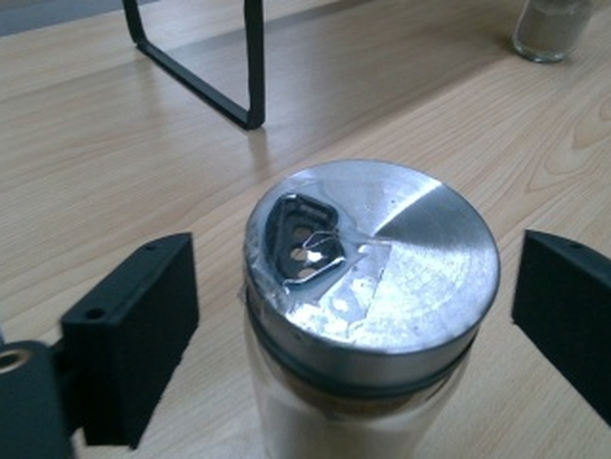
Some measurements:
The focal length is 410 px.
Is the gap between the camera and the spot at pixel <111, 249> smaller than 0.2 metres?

No

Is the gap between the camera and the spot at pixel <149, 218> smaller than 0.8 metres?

Yes

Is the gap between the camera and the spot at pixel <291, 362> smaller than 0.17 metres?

Yes

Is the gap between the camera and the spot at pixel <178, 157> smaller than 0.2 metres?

No

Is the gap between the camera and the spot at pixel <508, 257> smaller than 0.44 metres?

Yes

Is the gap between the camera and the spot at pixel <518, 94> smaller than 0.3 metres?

No

